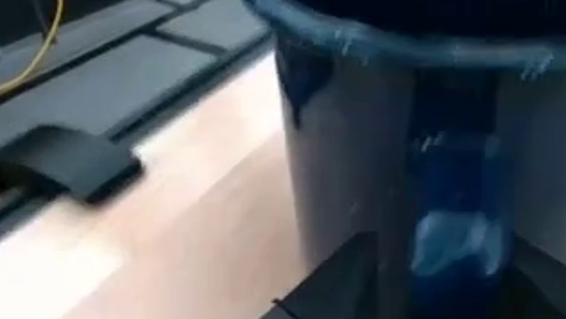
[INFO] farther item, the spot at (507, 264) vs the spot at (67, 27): the spot at (67, 27)
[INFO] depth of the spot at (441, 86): 8.8cm
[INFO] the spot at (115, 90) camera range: 195.3cm
